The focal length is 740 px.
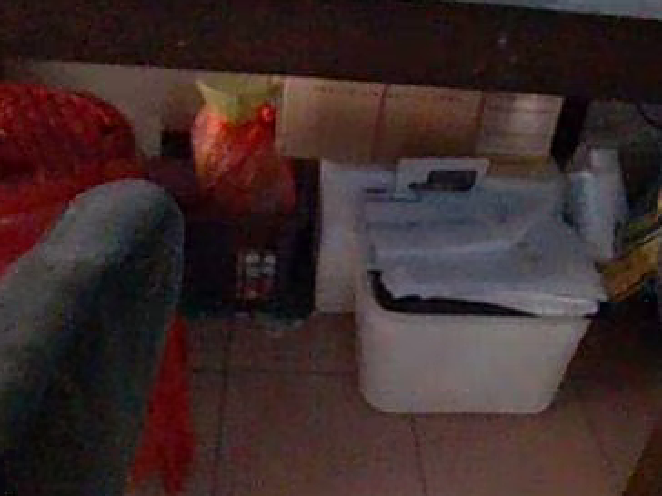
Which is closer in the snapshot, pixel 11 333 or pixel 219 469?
pixel 11 333

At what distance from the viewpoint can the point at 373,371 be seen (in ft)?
3.476

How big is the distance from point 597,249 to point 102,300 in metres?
1.104

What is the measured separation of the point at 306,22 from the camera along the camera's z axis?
50.2cm

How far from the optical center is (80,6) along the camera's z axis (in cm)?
48.9

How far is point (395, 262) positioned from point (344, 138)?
0.700 feet

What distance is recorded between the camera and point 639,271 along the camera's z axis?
1.082m

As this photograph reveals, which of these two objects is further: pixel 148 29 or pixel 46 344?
pixel 148 29

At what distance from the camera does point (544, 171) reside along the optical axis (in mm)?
1122

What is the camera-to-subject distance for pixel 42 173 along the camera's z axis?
28.17 inches

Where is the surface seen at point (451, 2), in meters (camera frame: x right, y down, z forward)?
(0.085, -0.172, 0.500)

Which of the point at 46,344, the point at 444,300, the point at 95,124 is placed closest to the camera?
the point at 46,344

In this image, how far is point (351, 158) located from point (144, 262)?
100.7cm

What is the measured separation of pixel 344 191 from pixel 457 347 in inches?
10.91

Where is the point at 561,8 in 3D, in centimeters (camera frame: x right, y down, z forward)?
(15.9, -16.6, 49.1)

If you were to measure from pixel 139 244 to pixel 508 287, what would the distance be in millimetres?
906

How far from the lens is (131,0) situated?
486 mm

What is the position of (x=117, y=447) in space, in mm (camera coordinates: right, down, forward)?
(-23, 21, 83)

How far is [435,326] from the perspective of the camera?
99.6 centimetres

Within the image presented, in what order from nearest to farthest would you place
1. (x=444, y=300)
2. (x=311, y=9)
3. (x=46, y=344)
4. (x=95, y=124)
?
(x=46, y=344) < (x=311, y=9) < (x=95, y=124) < (x=444, y=300)

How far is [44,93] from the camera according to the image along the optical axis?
2.746 ft

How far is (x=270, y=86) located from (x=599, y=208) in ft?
1.721
